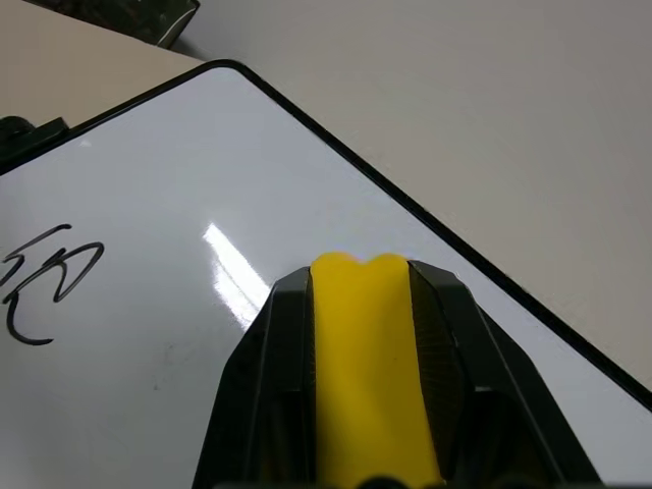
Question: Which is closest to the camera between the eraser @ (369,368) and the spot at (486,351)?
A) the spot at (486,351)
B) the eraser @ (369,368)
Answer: A

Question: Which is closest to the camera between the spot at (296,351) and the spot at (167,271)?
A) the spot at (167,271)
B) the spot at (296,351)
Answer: B

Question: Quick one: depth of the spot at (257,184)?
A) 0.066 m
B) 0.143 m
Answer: B

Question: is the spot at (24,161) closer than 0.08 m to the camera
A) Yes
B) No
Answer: B

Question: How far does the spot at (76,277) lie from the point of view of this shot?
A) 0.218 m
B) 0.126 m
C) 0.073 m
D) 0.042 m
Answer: B

